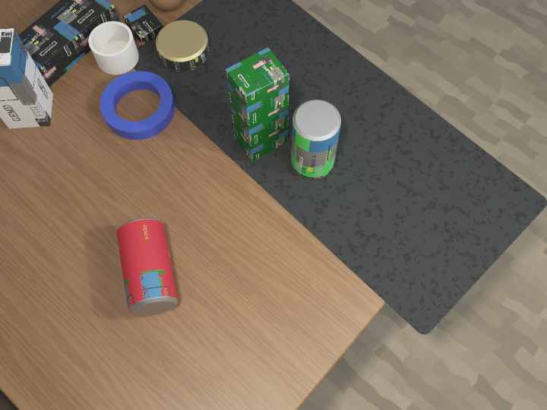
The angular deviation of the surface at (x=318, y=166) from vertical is 0 degrees.
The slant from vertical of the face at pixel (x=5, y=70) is 0 degrees.
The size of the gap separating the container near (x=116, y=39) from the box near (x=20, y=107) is 8.7cm.
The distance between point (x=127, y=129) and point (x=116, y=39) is 19.0cm.
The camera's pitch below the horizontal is 66 degrees.
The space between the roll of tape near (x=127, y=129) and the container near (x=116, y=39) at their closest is 2.1cm.
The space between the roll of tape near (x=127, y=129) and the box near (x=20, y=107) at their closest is 8.5cm.
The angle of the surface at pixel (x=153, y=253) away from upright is 60 degrees.
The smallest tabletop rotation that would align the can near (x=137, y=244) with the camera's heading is 12 degrees.
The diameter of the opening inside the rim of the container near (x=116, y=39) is 6.1cm.
